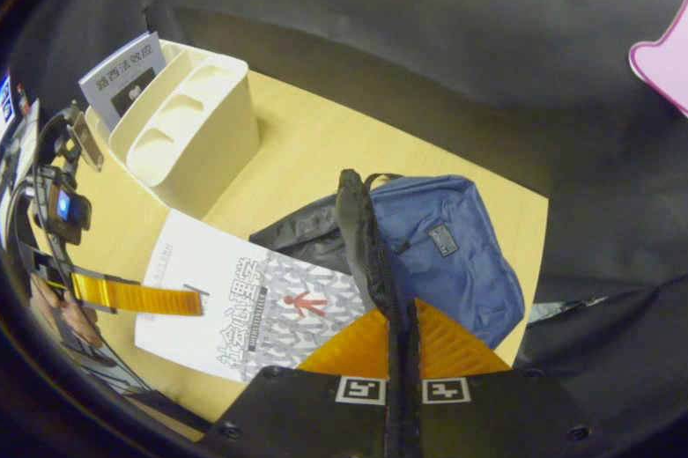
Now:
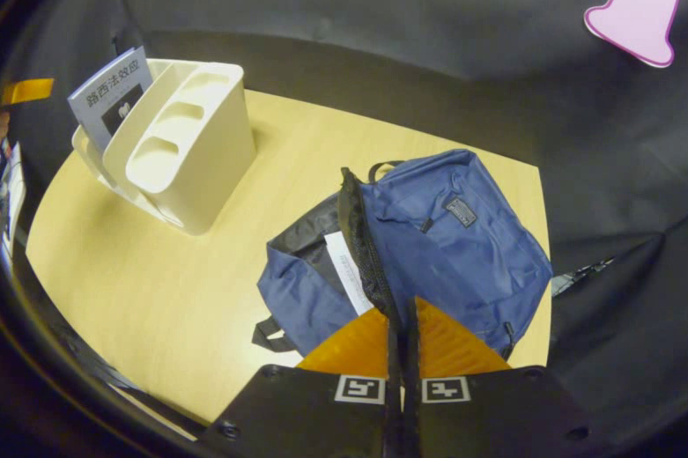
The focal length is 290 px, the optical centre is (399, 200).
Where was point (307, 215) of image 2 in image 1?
[292, 216]
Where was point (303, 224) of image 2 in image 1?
[285, 225]
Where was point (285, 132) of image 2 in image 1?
[294, 126]
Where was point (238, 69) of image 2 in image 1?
[243, 64]
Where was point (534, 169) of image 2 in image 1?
[544, 201]
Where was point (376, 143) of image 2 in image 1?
[384, 149]
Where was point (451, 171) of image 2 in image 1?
[443, 196]
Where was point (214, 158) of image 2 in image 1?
[211, 156]
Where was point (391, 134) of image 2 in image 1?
[401, 142]
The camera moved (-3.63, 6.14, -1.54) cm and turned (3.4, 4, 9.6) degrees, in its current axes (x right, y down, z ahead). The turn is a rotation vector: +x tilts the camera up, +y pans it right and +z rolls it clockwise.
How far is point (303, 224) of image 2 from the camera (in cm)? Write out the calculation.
Match in image 1: (285, 225)
Lens distortion: too large to triangulate
Depth by eye ≈ 36.9 cm
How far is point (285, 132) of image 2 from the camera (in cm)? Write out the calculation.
Match in image 1: (294, 126)
Lens distortion: too large to triangulate
Depth by eye ≈ 52.7 cm
